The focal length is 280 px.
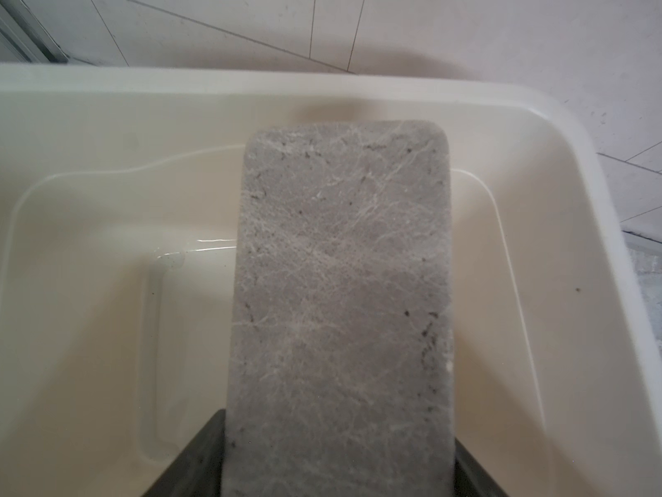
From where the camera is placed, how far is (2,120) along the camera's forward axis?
12.0cm

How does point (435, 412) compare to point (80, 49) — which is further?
point (80, 49)

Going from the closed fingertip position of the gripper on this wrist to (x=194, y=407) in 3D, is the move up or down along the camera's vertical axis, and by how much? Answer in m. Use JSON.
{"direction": "down", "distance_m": 0.075}

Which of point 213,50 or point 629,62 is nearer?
point 629,62

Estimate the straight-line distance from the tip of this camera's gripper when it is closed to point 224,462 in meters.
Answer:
0.036

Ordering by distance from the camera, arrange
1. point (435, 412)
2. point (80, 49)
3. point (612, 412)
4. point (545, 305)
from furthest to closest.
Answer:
1. point (80, 49)
2. point (545, 305)
3. point (612, 412)
4. point (435, 412)

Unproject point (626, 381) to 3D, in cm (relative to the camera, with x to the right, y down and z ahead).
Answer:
(12.9, 5.4, 12.3)

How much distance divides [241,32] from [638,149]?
38.0 cm

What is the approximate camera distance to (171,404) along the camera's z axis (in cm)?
23.0

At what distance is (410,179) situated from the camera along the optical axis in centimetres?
7.6

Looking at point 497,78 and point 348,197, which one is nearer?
point 348,197

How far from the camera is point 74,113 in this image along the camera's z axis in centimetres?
12.5

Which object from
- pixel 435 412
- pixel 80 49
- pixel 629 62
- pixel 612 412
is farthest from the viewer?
pixel 80 49

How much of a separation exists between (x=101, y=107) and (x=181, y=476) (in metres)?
0.144

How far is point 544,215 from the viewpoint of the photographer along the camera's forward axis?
0.518ft

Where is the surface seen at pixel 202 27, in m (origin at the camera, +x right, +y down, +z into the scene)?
(-0.117, -0.186, 0.256)

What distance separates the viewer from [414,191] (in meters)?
0.076

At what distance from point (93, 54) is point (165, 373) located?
1.086 ft

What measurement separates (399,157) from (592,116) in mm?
288

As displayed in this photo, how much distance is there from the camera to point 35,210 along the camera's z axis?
15.2cm

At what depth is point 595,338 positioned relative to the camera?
0.134 meters

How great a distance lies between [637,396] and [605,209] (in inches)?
3.07

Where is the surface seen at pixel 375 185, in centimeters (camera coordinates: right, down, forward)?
(1.2, -1.6, 7.7)

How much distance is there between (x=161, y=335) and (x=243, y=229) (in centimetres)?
22.6

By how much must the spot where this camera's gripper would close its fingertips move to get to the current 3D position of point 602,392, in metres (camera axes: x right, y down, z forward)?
(0.130, 0.009, 0.038)

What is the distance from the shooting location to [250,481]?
0.065 metres

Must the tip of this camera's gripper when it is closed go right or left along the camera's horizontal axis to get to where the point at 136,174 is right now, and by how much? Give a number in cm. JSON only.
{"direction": "left", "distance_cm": 11.4}
